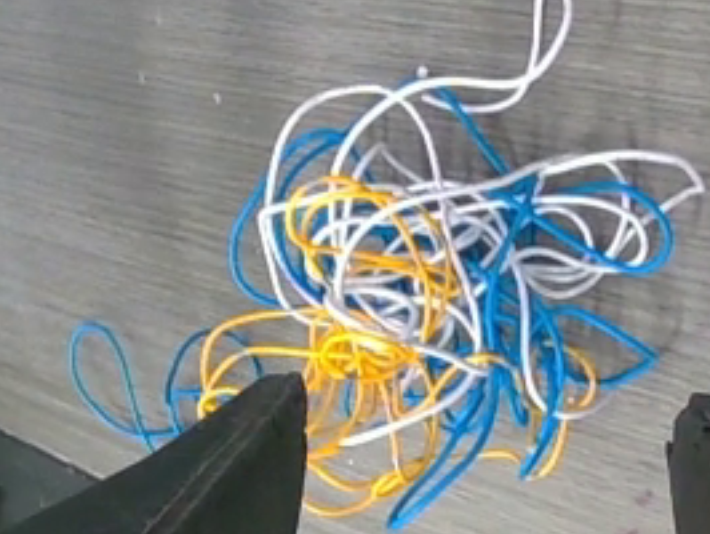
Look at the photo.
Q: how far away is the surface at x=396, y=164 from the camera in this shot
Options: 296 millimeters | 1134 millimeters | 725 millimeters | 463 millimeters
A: 296 millimeters
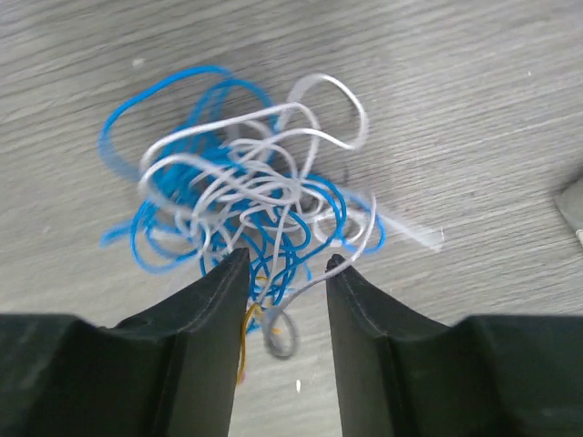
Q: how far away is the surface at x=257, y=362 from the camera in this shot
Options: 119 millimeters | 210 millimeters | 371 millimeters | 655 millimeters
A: 210 millimeters
